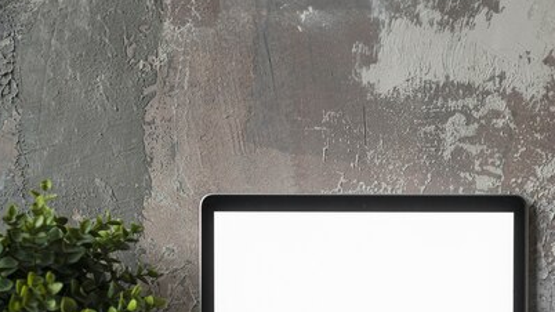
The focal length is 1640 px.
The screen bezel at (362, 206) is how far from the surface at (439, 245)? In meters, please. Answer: about 0.08 metres
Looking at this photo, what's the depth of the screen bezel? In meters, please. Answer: about 1.55 metres
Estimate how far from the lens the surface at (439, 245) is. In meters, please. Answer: about 1.55 metres
